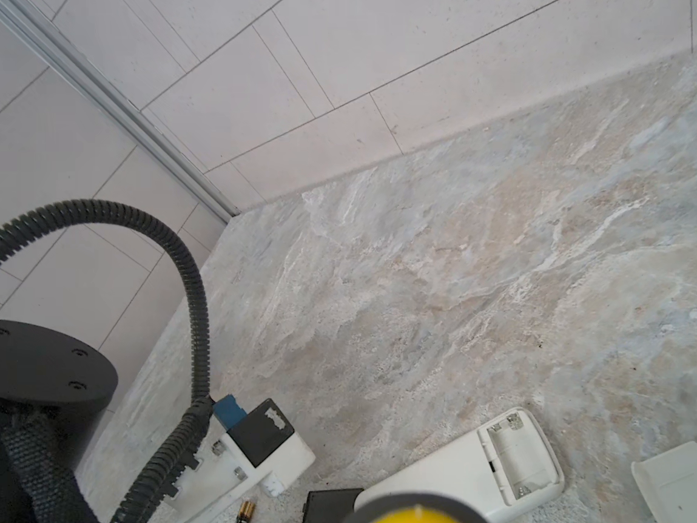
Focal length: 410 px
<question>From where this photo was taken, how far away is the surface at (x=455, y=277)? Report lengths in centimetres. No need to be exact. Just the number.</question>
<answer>36</answer>
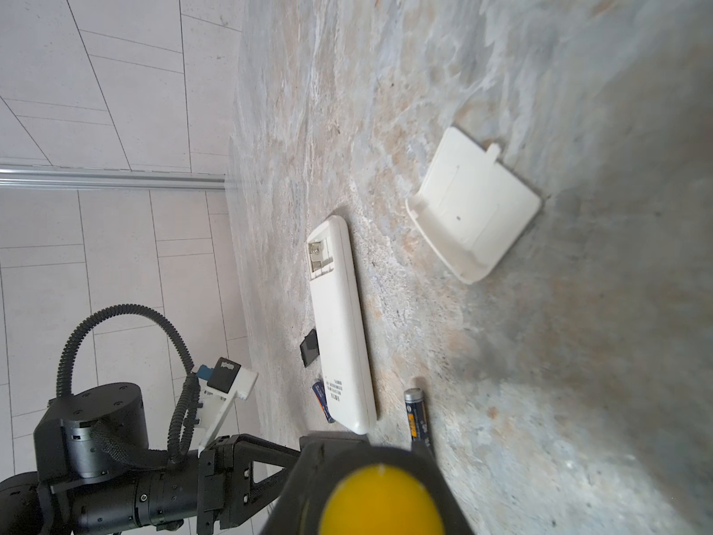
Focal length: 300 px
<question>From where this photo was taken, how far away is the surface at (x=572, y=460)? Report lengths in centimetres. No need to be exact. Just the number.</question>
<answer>9</answer>
